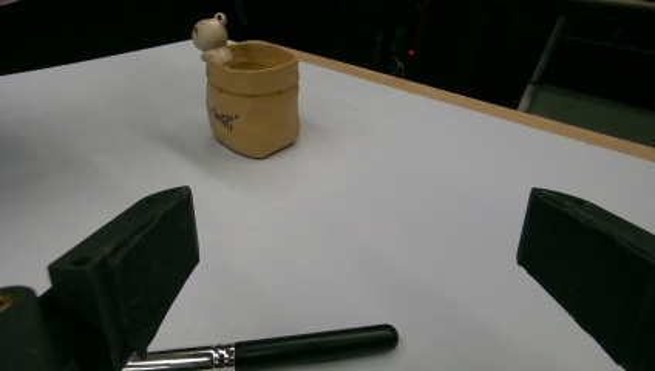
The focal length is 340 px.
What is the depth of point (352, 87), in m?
0.435
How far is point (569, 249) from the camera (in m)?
0.074
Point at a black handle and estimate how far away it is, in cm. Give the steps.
Location: (319, 347)
Endpoints: (235, 357), (398, 337)
Apparent size = √((398 − 235)² + (357 − 337)²) = 164 px
Physical size ≈ 7.2 cm
Distance from the camera = focal length × physical size / apparent size = 340 × 7.2 / 164 = 14.9 cm
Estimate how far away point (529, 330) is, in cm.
16.9
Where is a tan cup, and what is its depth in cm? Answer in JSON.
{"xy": [254, 82], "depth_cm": 24.8}
